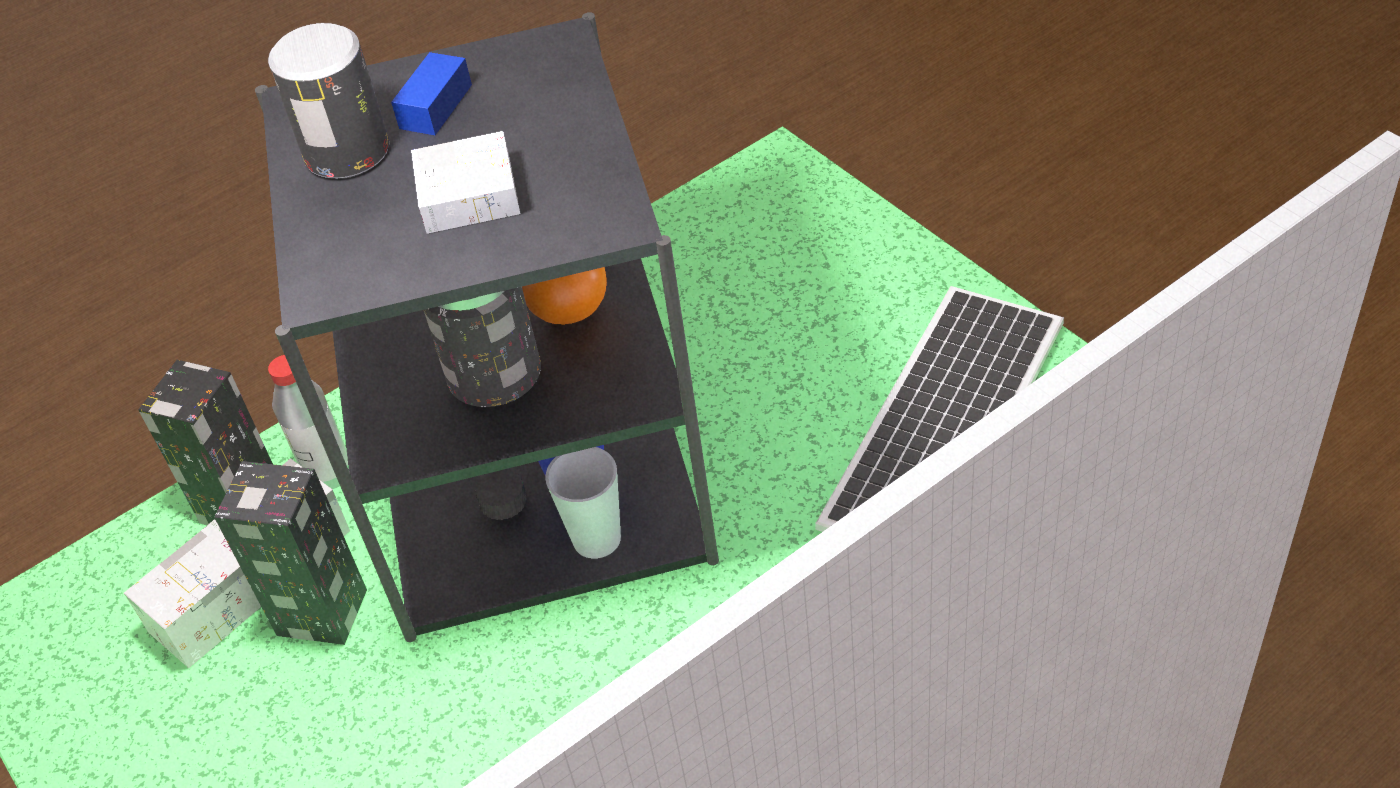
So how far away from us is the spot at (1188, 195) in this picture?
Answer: 323 centimeters.
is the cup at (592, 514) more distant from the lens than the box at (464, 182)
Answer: Yes.
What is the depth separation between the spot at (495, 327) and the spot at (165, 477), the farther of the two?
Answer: 161 centimeters.
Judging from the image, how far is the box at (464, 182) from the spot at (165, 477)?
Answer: 191 centimeters.
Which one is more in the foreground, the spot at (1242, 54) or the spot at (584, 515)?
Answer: The spot at (584, 515).
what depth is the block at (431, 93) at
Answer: 138 centimeters.
